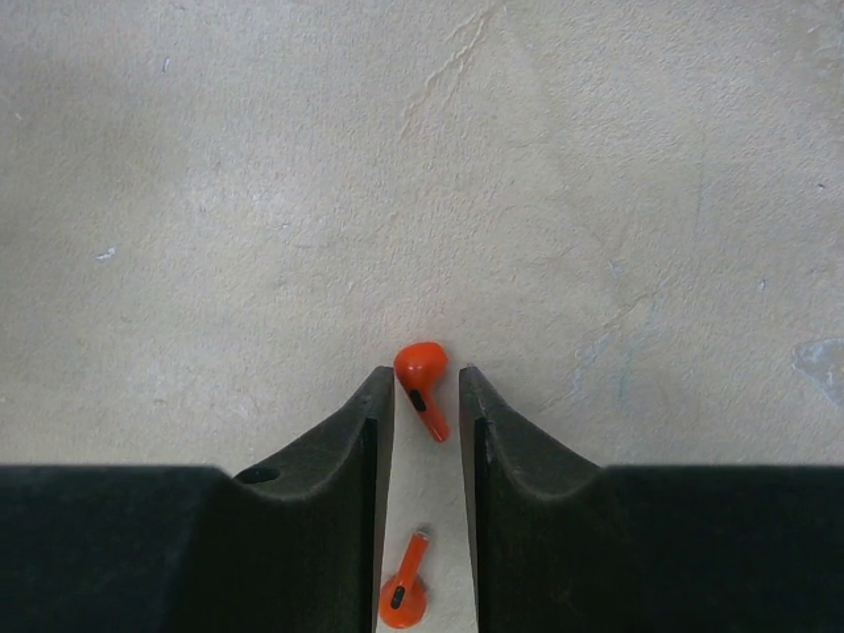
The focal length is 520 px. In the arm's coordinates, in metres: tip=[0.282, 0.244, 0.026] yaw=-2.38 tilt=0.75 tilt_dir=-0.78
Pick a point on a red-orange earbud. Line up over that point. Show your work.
Red-orange earbud: at (420, 363)
Where the gripper would land: (427, 373)
Offset right in the image ≈ -0.002 m
Offset up in the image ≈ 0.003 m
Image right, in the arm's axes = (cos(yaw), sin(yaw)) = (cos(-2.38), sin(-2.38)) = (-0.724, -0.690)
Image up, in the arm's axes = (-sin(yaw), cos(yaw)) = (0.690, -0.724)
Move = offset right × image right + offset up × image up = -0.002 × (-0.724, -0.690) + 0.003 × (0.690, -0.724) = (0.004, -0.001) m
Goal = tip + move = (0.282, 0.244) + (0.004, -0.001) = (0.286, 0.243) m
Distance to move = √(0.004² + (-0.001)²) = 0.004 m
Lined up already (within 0.02 m)? 0.004 < 0.02, so yes
